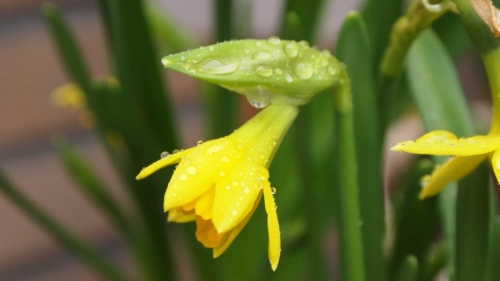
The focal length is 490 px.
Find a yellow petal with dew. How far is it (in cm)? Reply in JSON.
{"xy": [272, 227], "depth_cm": 9.2}
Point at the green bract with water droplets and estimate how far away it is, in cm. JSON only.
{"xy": [262, 68], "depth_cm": 9.9}
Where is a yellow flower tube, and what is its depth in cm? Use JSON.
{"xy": [228, 181], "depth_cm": 9.3}
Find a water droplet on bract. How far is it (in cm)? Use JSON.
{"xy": [218, 68], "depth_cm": 9.6}
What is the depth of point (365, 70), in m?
0.124
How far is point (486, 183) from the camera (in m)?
0.109
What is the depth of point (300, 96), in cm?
10.4
